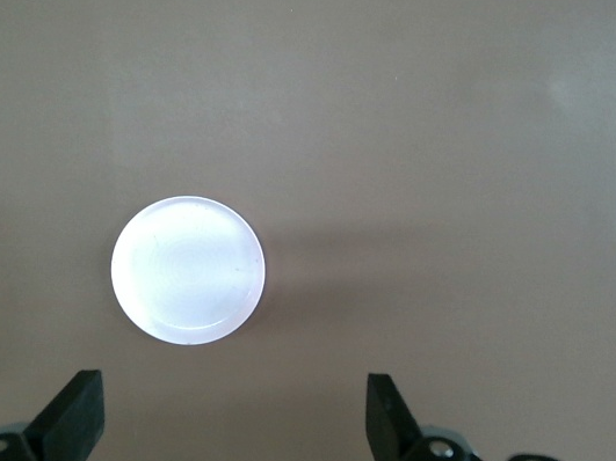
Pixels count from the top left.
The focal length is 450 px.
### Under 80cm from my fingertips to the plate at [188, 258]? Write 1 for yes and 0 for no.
1

